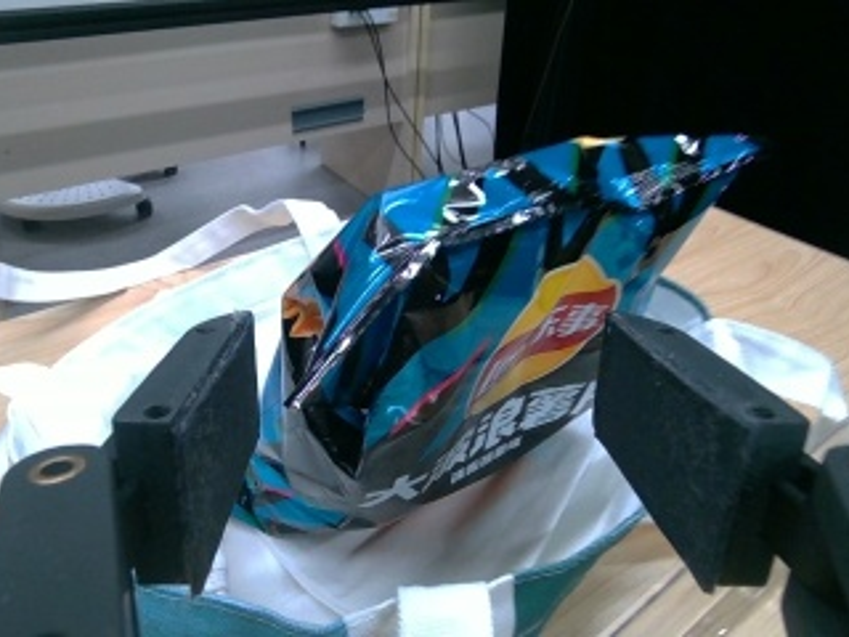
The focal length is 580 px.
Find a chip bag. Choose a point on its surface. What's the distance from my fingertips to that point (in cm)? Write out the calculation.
Where the fingertips would meet: at (415, 357), depth ≈ 11.4 cm
Chip bag: at (462, 287), depth ≈ 14.2 cm
Forward = object depth − fingertip depth = 14.2 − 11.4 = 2.8 cm
Right of the fingertips ≈ 1.4 cm
Down from the fingertips ≈ -1.5 cm
Distance = √(forward² + right² + down²) = √(2.8² + 1.4² + (-1.5)²) = 3.5 cm
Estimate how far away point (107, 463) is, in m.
0.07
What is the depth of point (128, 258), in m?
1.57
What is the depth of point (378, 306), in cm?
13.1
